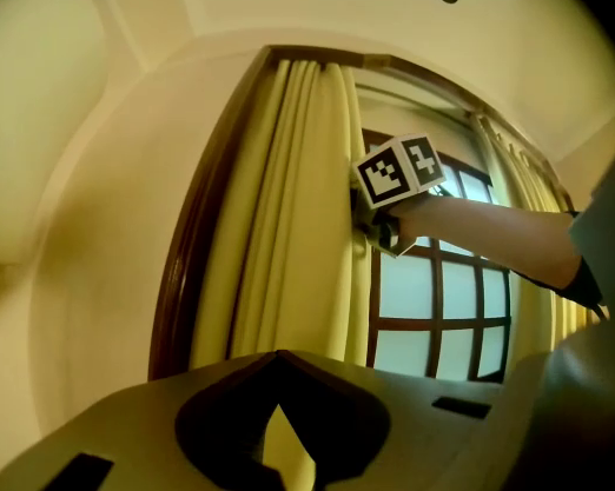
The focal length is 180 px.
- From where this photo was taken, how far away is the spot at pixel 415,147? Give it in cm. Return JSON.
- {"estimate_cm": 18.8}
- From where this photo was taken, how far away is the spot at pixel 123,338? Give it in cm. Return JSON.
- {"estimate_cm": 18.2}
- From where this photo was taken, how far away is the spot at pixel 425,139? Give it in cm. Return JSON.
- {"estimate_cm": 19.0}
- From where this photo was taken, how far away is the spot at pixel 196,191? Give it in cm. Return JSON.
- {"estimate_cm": 25.4}
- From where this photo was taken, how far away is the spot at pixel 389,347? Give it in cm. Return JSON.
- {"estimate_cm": 51.2}
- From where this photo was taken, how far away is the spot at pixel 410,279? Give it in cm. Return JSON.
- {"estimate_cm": 59.2}
